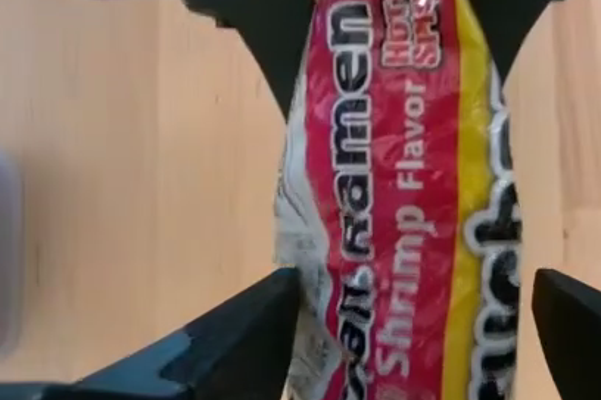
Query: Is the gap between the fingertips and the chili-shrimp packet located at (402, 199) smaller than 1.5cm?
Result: No.
